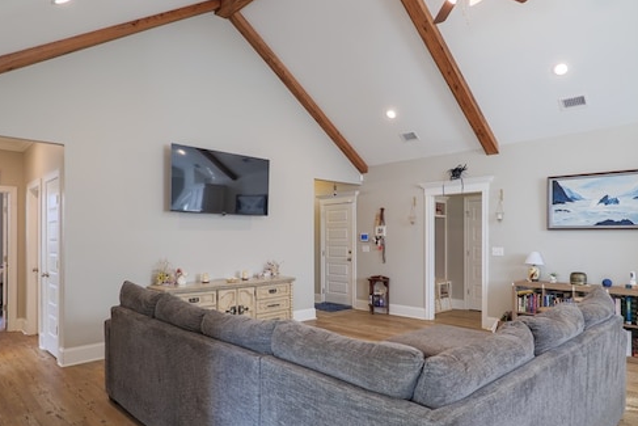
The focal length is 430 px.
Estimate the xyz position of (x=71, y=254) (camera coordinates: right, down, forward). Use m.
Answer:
(-2.61, 0.45, 4.70)

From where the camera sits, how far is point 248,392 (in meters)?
2.05

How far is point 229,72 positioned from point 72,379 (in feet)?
13.7

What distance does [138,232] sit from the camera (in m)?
5.16

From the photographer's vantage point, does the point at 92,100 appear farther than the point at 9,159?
No

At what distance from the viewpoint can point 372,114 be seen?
21.2 feet

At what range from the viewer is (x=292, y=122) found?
6.81m

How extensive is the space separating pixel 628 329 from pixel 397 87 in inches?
159

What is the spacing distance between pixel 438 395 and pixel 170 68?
17.2 feet

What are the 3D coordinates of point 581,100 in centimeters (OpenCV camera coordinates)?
(304, -130, 484)

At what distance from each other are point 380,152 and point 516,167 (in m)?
2.26

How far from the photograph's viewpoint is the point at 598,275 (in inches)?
197

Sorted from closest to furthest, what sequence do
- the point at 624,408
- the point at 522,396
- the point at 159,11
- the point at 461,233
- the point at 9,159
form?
the point at 522,396 → the point at 624,408 → the point at 159,11 → the point at 9,159 → the point at 461,233

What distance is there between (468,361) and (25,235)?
21.9 feet

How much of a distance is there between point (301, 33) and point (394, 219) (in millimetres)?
3326

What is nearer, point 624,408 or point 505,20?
point 624,408

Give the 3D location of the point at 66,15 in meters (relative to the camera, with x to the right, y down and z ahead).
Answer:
(-2.07, -1.62, 3.78)

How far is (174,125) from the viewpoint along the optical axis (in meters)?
5.54

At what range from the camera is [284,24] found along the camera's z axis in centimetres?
567

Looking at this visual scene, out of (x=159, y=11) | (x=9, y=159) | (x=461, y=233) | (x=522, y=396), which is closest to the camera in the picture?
(x=522, y=396)

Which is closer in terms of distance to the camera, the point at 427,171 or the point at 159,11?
the point at 159,11

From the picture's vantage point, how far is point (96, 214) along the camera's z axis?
4878mm

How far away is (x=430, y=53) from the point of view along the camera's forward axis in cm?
501
